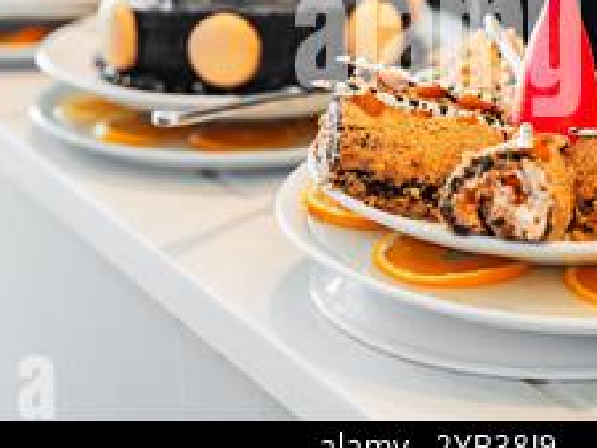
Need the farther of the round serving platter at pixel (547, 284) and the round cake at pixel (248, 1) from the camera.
round cake
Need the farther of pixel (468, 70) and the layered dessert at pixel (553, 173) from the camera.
pixel (468, 70)
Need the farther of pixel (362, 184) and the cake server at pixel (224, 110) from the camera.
cake server at pixel (224, 110)
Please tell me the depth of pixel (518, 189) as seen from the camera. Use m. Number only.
1.212
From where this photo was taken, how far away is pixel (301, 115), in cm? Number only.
161.0
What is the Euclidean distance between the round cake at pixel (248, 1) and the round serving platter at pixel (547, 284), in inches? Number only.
17.6
